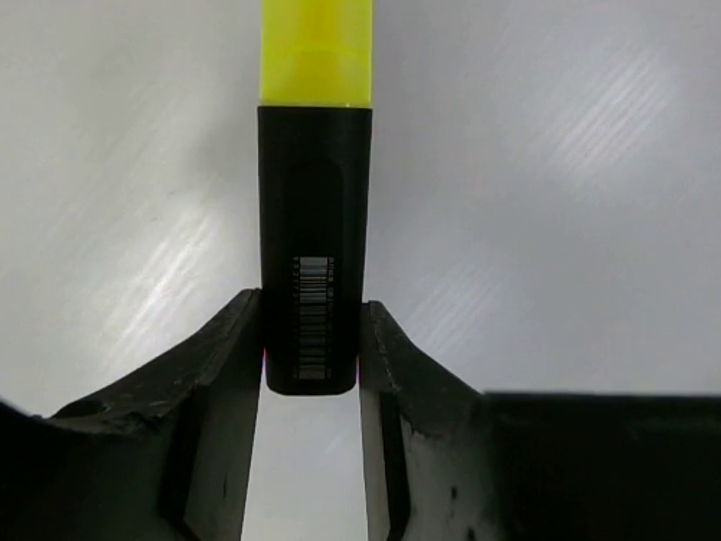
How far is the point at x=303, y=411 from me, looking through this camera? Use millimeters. 269 millimeters.
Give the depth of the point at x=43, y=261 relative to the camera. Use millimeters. Roughly 234 millimeters from the viewpoint.
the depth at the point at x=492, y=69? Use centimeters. Approximately 24.0 centimeters.
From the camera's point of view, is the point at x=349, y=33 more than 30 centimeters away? No
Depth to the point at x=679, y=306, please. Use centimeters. Close to 28.4 centimeters.
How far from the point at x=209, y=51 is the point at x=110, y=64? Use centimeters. Just about 4.0 centimeters.
